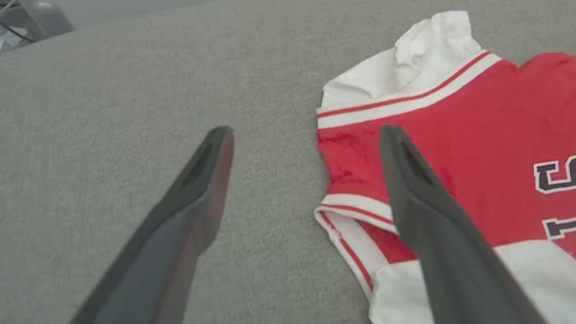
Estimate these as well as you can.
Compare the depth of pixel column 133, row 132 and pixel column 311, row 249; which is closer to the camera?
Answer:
pixel column 311, row 249
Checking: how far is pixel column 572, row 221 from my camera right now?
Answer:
approx. 24.8 cm
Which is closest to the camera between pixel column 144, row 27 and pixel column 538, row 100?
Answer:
pixel column 538, row 100
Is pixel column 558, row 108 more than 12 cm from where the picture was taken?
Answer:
yes
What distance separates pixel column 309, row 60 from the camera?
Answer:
approx. 32.2 cm
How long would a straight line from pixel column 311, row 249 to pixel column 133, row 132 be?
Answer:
approx. 17.0 cm
